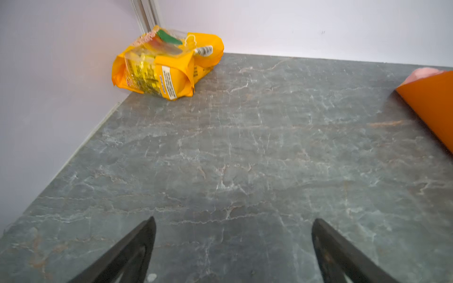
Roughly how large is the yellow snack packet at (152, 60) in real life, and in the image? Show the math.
True size ≈ 15.7 cm
Edge pixels: (117, 55), (210, 70)
Size in the image = √((210 − 117)² + (70 − 55)²) = 94 px
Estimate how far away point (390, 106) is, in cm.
25.6
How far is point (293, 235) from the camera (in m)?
0.152
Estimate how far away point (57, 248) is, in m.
0.151
